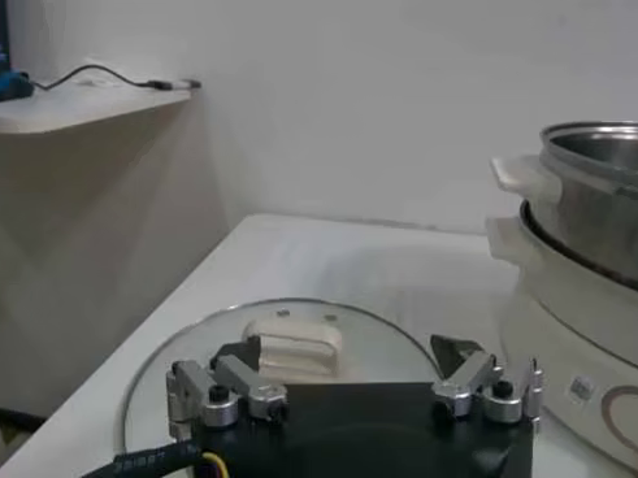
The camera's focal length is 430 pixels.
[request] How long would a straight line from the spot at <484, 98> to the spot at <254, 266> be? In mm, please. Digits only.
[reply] 418
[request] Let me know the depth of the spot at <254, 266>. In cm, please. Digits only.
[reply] 59
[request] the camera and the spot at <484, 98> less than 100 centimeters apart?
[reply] yes
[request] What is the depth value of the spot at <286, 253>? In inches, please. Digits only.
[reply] 25
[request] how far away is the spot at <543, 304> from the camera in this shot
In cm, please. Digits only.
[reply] 35
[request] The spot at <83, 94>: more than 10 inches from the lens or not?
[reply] yes
